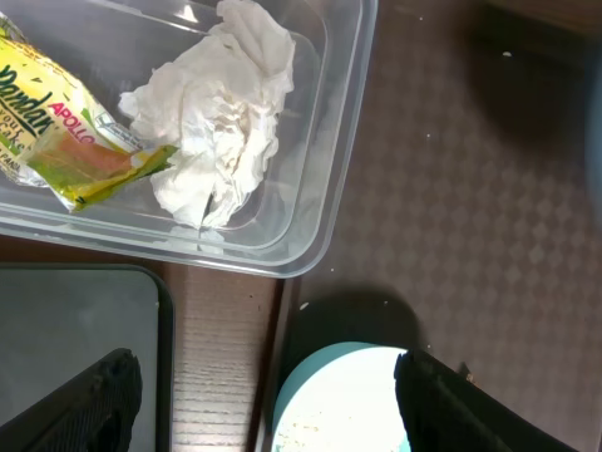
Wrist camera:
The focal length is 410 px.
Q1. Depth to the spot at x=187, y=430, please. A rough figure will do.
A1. 10 inches.

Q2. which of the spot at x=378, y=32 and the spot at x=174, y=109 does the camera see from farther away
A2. The spot at x=378, y=32.

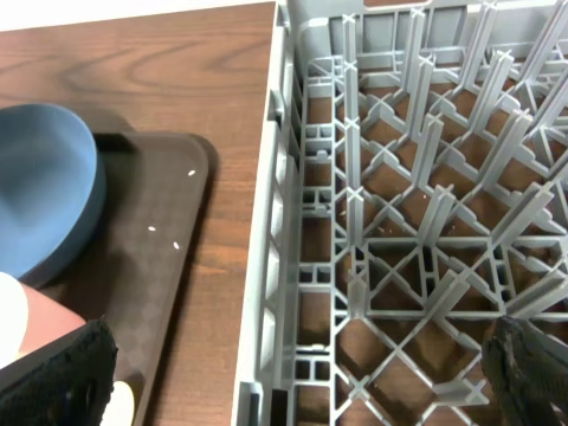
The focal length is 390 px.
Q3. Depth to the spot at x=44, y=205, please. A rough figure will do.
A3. 15 inches.

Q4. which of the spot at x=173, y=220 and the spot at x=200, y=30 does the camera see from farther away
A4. The spot at x=200, y=30.

